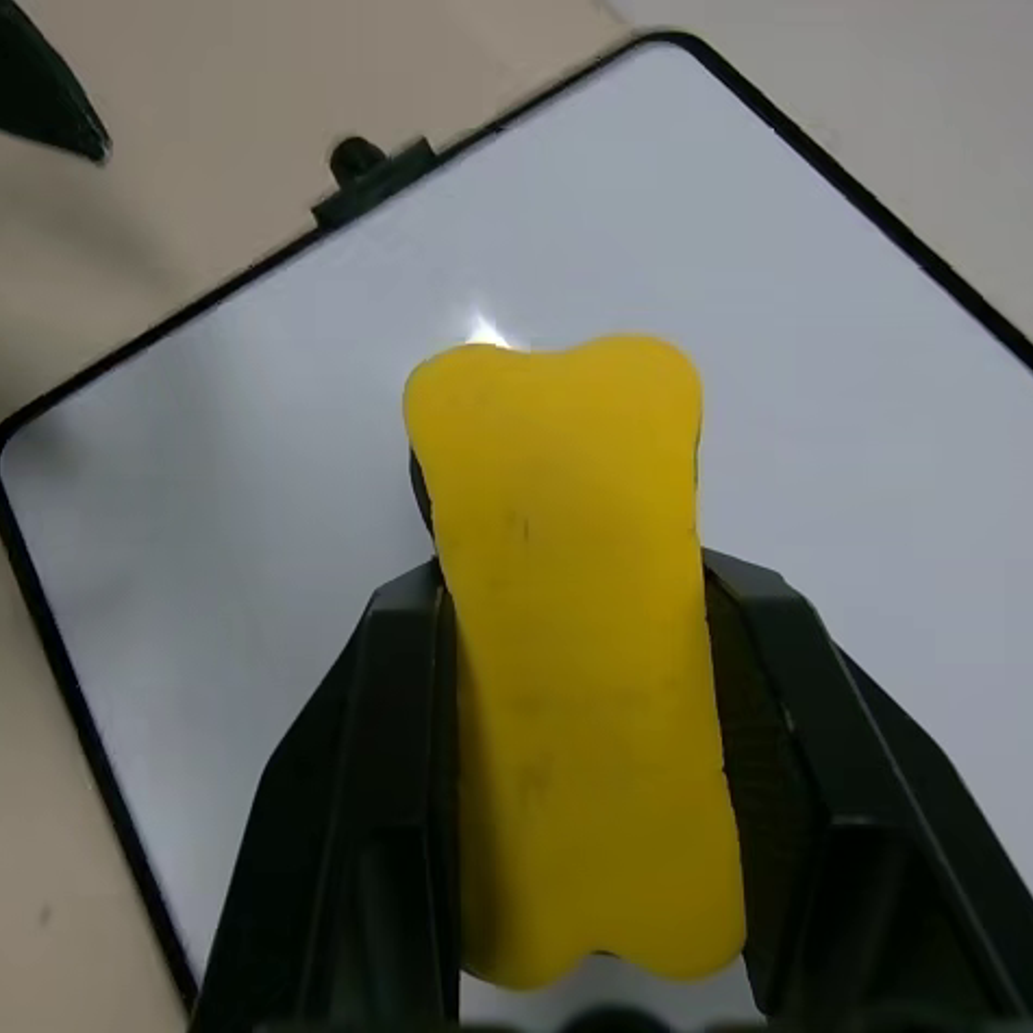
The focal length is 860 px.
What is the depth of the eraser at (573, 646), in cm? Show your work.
Actual size ≈ 6.1 cm
Endpoints: (548, 353), (599, 951)
Size in pixels = √((599 - 548)² + (951 - 353)²) = 600 px
Depth = focal length × actual size / size in pixels = 860 × 6.1 / 600 = 8.7 cm
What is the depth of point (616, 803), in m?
0.080
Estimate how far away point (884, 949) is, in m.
0.064
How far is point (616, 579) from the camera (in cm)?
8.7
